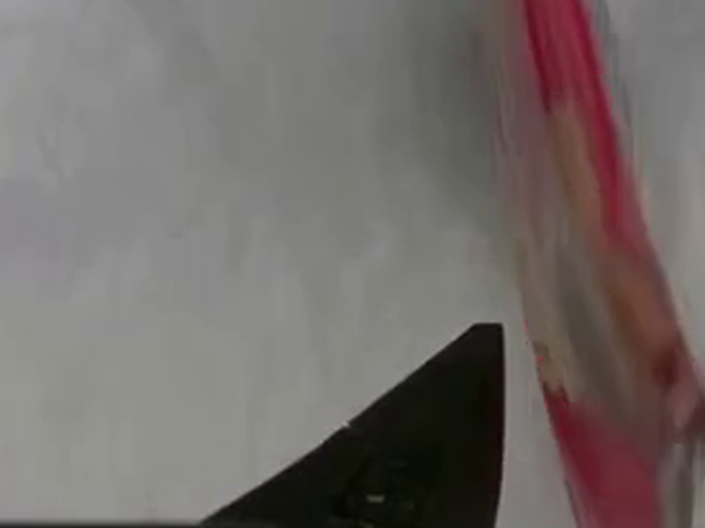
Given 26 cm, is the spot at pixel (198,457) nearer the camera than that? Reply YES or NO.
YES
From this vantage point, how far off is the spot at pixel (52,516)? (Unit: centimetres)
17.9
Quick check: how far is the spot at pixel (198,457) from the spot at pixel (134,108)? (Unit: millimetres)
101
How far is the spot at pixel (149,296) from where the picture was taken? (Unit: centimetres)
20.0
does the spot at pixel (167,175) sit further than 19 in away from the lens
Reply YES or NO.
NO
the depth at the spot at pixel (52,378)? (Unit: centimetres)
19.6
